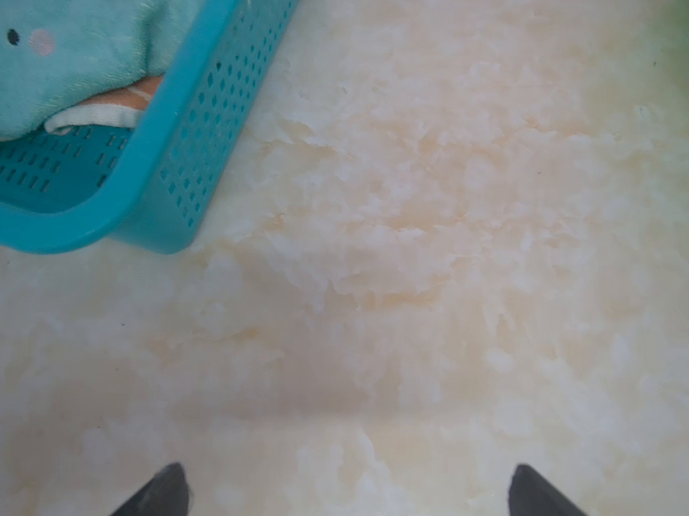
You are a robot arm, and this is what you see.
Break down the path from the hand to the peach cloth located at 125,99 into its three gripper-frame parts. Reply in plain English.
14.8 centimeters left, 9.5 centimeters up and 20.2 centimeters forward to reach the peach cloth located at 125,99.
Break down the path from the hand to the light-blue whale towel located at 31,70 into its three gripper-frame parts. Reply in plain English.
19.6 centimeters left, 11.0 centimeters up and 19.0 centimeters forward to reach the light-blue whale towel located at 31,70.
